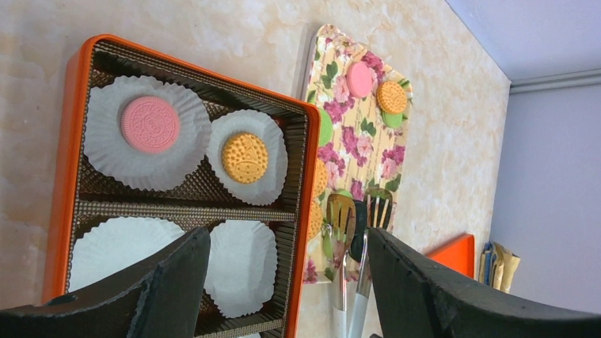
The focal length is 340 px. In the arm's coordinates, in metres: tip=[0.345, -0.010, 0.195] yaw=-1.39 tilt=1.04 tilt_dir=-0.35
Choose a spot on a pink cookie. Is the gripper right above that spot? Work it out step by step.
Pink cookie: at (150, 119)
Spot straight below the gripper: (167, 211)
Gap right in the image ≈ -0.003 m
Gap up in the image ≈ 0.071 m
Image right, in the arm's axes = (cos(yaw), sin(yaw)) = (cos(-1.39), sin(-1.39)) = (0.180, -0.984)
Image up, in the arm's axes = (-sin(yaw), cos(yaw)) = (0.984, 0.180)
Move = gap right × image right + gap up × image up = -0.003 × (0.180, -0.984) + 0.071 × (0.984, 0.180) = (0.069, 0.016) m
New position = tip + move = (0.345, -0.010) + (0.069, 0.016) = (0.414, 0.006) m
Length of the move = √(0.069² + 0.016²) = 0.071 m
Lined up (within 0.02 m)? 0.071 ≥ 0.02, so no
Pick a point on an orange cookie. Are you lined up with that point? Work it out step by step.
Orange cookie: at (245, 153)
Spot straight below the gripper: (167, 211)
Gap right in the image ≈ 0.086 m
Gap up in the image ≈ 0.047 m
Image right, in the arm's axes = (cos(yaw), sin(yaw)) = (cos(-1.39), sin(-1.39)) = (0.180, -0.984)
Image up, in the arm's axes = (-sin(yaw), cos(yaw)) = (0.984, 0.180)
Move = gap right × image right + gap up × image up = 0.086 × (0.180, -0.984) + 0.047 × (0.984, 0.180) = (0.062, -0.076) m
New position = tip + move = (0.345, -0.010) + (0.062, -0.076) = (0.407, -0.086) m
Length of the move = √(0.062² + (-0.076)²) = 0.098 m
Lined up (within 0.02 m)? 0.098 ≥ 0.02, so no
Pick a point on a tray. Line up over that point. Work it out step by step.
Tray: at (93, 198)
Spot straight below the gripper: (167, 211)
Gap right in the image ≈ -0.046 m
Gap up in the image ≈ 0.011 m
Image right, in the arm's axes = (cos(yaw), sin(yaw)) = (cos(-1.39), sin(-1.39)) = (0.180, -0.984)
Image up, in the arm's axes = (-sin(yaw), cos(yaw)) = (0.984, 0.180)
Move = gap right × image right + gap up × image up = -0.046 × (0.180, -0.984) + 0.011 × (0.984, 0.180) = (0.003, 0.047) m
New position = tip + move = (0.345, -0.010) + (0.003, 0.047) = (0.348, 0.037) m
Length of the move = √(0.003² + 0.047²) = 0.047 m
Lined up before the move (within 0.02 m)? 0.047 ≥ 0.02, so no
